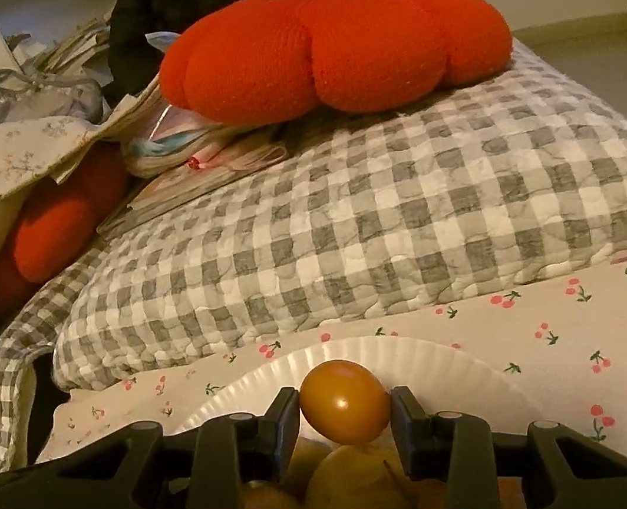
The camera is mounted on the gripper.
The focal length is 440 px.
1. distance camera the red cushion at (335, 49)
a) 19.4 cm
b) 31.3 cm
b) 31.3 cm
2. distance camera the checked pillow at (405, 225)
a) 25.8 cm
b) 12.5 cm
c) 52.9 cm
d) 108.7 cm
a) 25.8 cm
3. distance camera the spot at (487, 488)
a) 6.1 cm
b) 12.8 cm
a) 6.1 cm
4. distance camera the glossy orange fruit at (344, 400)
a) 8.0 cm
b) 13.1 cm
b) 13.1 cm
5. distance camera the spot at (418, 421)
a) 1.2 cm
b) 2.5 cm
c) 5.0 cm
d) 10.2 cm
d) 10.2 cm
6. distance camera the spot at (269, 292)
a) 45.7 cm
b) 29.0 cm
b) 29.0 cm
